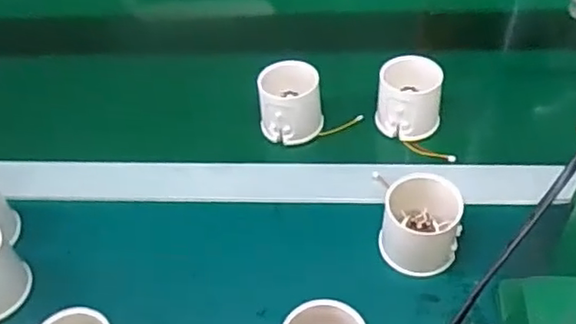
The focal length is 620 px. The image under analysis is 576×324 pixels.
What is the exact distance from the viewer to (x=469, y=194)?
463 mm

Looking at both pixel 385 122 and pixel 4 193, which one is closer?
pixel 4 193

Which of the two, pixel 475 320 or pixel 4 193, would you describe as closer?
pixel 475 320

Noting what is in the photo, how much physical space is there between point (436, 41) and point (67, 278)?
679mm

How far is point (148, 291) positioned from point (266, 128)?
6.78 inches

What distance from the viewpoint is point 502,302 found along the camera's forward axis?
0.408m

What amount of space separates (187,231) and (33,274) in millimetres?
111

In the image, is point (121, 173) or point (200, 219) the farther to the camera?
point (121, 173)

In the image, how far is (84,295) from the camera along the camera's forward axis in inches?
17.03

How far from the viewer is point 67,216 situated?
455mm

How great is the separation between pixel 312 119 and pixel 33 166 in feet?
0.762

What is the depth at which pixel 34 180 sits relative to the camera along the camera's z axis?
1.629 ft

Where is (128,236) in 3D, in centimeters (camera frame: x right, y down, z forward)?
(-11.8, 5.5, 45.6)

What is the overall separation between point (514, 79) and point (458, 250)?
1.842 feet

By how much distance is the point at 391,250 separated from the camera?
0.442m

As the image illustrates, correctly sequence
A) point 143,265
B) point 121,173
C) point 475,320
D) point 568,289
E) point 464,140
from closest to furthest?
point 568,289 → point 475,320 → point 143,265 → point 121,173 → point 464,140

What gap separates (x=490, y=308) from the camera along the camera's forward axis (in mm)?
414

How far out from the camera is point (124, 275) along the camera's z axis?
44.2cm

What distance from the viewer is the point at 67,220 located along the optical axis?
1.491ft

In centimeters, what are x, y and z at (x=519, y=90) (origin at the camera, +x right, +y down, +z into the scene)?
(34.7, -10.8, 92.4)

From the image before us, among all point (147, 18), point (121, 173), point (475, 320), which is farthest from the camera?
point (147, 18)

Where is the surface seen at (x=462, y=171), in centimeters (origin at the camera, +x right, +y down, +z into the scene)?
(13.3, 0.7, 46.8)

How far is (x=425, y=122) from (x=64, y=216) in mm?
297
